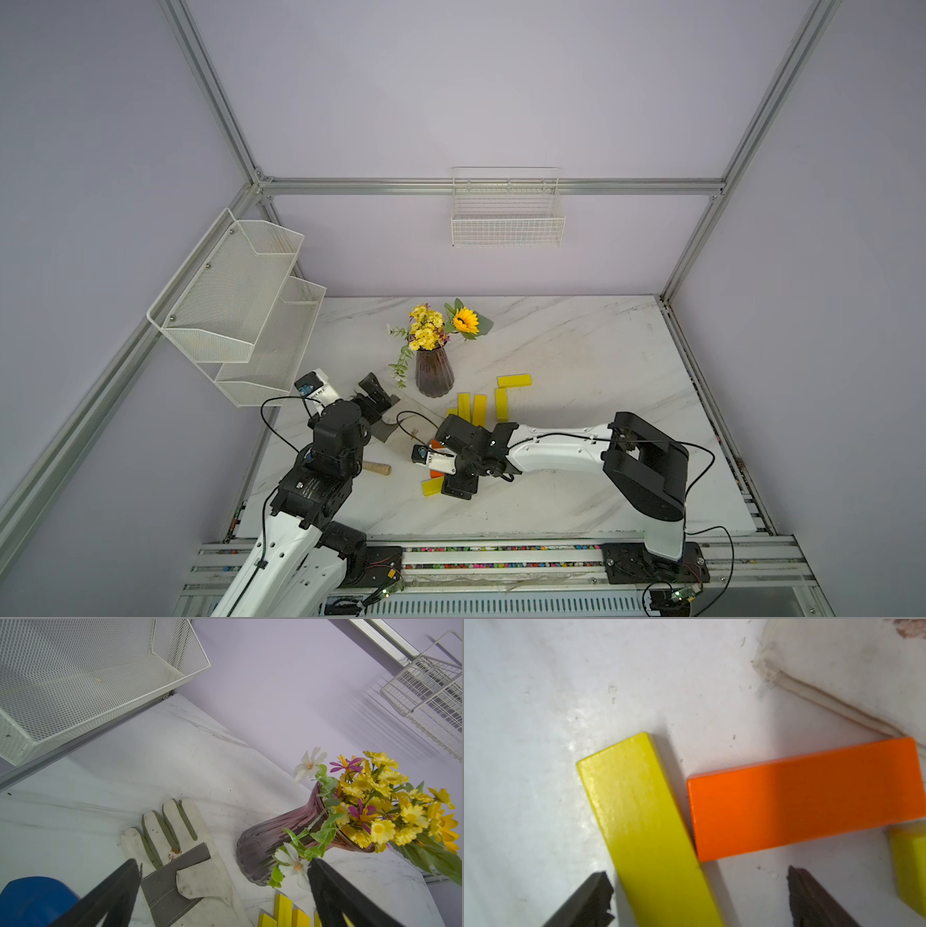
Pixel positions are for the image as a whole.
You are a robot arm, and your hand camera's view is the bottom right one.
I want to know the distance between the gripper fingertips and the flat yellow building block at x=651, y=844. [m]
0.023m

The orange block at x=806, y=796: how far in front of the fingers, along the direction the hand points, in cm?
1.7cm

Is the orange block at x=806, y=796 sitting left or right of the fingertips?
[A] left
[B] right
B

